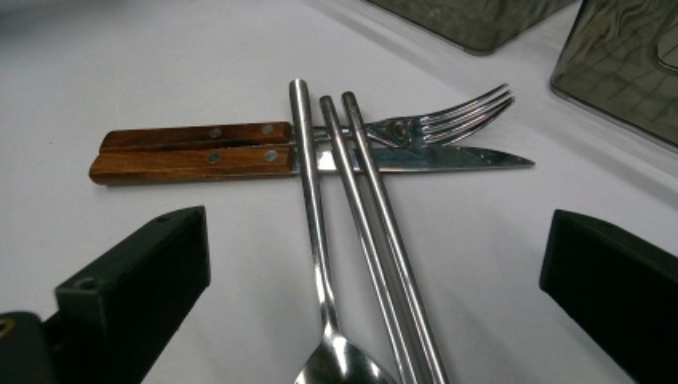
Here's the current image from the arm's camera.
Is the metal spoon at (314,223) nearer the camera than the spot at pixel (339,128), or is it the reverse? The metal spoon at (314,223).
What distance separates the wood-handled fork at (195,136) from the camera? ~16.9 centimetres.
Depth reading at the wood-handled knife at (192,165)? ~15.7 centimetres.
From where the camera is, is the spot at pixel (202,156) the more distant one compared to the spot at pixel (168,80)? No.
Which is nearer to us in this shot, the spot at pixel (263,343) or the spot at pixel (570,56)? The spot at pixel (263,343).
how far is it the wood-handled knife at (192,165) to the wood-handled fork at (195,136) ~2.0 centimetres.
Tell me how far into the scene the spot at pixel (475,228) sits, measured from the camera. ~13.7 centimetres.
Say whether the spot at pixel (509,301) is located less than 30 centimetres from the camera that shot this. Yes.
